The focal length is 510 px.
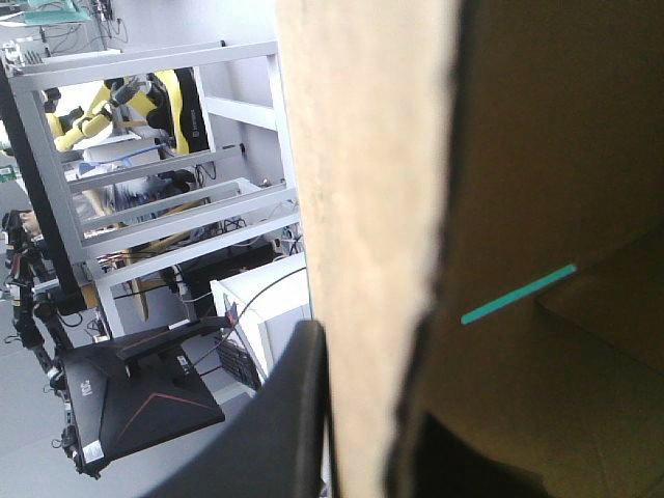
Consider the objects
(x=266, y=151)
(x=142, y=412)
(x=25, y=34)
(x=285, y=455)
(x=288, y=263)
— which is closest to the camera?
(x=285, y=455)

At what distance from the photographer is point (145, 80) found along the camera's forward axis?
3476mm

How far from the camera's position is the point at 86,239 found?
1.88m

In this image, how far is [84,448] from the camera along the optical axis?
1.35 metres

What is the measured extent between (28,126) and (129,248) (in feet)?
1.80

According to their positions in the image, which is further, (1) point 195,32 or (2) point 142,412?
(1) point 195,32

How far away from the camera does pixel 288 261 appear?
79.11 inches

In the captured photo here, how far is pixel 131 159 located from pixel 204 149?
0.61 m

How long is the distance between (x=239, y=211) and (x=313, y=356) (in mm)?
2118

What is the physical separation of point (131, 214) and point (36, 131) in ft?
3.46

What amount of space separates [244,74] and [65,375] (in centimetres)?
170.5

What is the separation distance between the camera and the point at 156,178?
3.60m

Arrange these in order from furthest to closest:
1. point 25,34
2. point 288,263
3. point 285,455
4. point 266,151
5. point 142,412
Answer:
point 25,34 > point 266,151 > point 288,263 > point 142,412 > point 285,455

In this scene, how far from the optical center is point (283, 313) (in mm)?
1632

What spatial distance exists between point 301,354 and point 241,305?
1.67 metres

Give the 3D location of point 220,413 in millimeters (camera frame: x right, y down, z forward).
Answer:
(-304, 538, 1454)

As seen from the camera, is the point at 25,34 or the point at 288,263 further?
the point at 25,34

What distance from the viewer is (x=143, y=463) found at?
220.3cm

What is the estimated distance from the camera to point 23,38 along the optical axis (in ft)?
15.89

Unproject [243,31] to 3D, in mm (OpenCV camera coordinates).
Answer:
(-418, -940, 2533)

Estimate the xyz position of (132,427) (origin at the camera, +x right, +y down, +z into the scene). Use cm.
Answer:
(-53.4, 55.9, 141.0)

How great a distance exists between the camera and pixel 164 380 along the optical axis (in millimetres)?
1606

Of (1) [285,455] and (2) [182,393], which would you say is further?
(2) [182,393]
